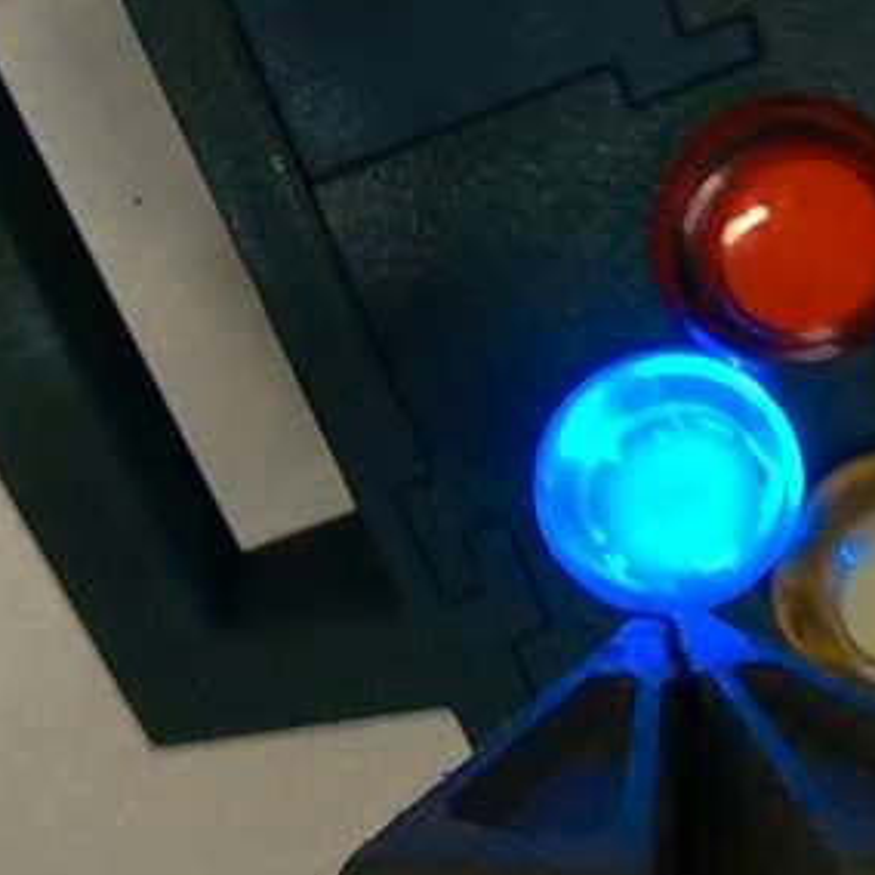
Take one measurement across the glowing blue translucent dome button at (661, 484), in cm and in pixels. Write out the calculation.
Actual size: about 3.2 cm
Endpoints: (541, 524), (796, 440)
Size in pixels = sqrt((796 - 541)^2 + (524 - 440)^2) = 268 px
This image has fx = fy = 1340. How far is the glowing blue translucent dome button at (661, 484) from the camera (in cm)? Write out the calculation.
Depth = focal length * actual size / size in pixels = 1340 * 3.2 / 268 = 16.0 cm
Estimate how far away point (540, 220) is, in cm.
15.4
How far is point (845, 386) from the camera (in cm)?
16.7
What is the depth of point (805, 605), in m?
0.170
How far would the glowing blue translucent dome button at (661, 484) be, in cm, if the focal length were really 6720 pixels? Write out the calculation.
Depth = focal length * actual size / size in pixels = 6720 * 3.2 / 268 = 80.2 cm
